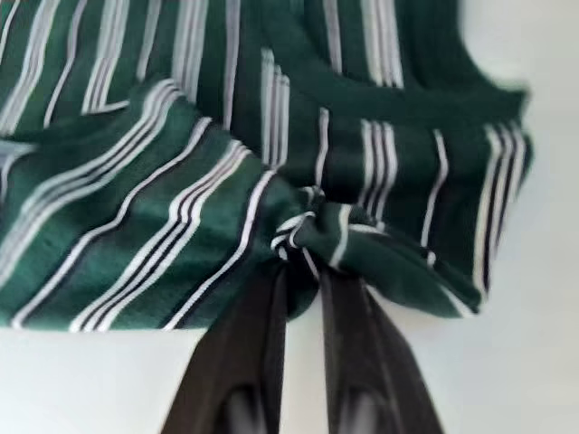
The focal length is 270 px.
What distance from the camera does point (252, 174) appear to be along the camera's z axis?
99 millimetres

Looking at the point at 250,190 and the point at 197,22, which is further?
the point at 197,22

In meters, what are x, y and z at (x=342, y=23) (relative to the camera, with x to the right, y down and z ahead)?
(0.022, -0.098, 0.127)

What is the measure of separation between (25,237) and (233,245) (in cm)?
8.3

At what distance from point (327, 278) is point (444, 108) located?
96mm

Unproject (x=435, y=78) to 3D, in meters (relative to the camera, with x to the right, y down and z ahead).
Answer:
(0.062, -0.070, 0.122)

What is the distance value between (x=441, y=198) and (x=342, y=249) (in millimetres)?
54

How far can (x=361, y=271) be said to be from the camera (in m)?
0.081

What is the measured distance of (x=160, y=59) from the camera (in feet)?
0.423

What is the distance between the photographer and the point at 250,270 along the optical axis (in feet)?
0.320

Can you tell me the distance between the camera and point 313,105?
0.122m

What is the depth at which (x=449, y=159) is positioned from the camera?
4.18 inches

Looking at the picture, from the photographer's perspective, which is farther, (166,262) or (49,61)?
(49,61)

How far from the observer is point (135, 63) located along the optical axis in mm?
129

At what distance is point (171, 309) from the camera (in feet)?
0.339

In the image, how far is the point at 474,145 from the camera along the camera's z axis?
0.355 ft

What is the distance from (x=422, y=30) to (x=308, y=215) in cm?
10.8

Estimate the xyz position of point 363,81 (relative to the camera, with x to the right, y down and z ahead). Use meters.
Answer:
(0.030, -0.069, 0.123)

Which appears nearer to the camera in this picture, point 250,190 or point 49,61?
point 250,190

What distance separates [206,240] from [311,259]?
4.1 centimetres

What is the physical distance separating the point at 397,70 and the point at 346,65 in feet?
0.075
